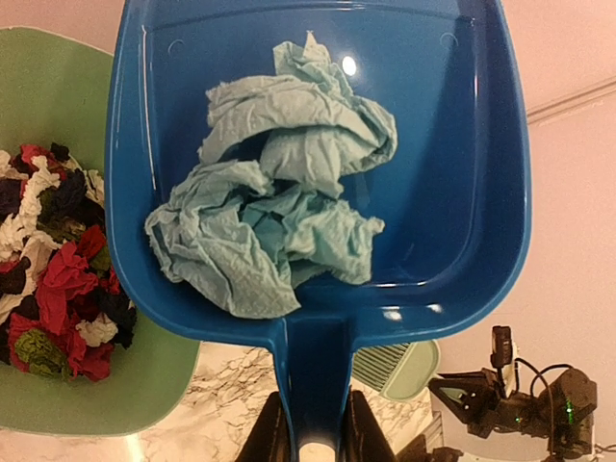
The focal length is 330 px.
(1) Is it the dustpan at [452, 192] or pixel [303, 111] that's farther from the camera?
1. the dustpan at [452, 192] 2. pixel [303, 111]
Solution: 1. the dustpan at [452, 192]
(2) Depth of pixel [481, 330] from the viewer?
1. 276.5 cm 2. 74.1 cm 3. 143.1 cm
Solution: 2. 74.1 cm
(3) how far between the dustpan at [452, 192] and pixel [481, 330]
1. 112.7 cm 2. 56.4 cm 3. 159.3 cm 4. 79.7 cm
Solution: 4. 79.7 cm
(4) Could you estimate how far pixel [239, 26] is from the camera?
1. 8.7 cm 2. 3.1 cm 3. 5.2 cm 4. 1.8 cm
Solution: 1. 8.7 cm
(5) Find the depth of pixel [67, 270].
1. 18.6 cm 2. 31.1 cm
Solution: 1. 18.6 cm
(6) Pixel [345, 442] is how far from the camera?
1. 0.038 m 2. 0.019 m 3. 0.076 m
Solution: 3. 0.076 m
